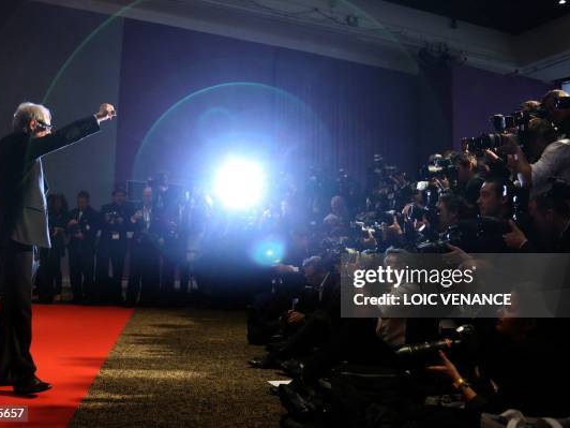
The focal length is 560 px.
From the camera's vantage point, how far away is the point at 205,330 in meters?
5.19

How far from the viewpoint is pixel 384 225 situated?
3682 mm

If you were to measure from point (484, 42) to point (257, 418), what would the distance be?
932 cm

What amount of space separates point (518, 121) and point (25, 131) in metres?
2.53

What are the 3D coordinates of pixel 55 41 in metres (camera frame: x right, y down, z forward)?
(-3.44, -2.58, 8.30)

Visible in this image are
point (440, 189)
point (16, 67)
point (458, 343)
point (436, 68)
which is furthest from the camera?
point (436, 68)

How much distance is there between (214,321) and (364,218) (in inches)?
83.8

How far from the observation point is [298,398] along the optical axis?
2489 mm

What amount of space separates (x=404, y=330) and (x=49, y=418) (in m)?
1.62

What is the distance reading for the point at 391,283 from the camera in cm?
276

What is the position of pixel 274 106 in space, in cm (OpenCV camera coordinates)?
(-17, -182, 944)

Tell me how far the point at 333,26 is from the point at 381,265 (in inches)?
277

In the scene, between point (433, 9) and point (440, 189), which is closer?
point (440, 189)

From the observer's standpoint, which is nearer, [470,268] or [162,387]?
[470,268]

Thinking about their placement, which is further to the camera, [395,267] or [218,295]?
[218,295]

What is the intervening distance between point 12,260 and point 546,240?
7.88 ft

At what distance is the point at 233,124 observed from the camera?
912 cm

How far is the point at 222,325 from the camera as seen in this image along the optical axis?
5.63 metres

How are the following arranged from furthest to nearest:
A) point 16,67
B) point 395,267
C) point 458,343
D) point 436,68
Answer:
point 436,68, point 16,67, point 395,267, point 458,343

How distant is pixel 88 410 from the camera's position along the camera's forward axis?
250cm

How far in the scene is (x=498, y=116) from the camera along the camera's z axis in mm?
2930

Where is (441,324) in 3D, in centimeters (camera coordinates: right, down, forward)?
(75, 53, 266)

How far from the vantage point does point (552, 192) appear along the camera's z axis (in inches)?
80.8
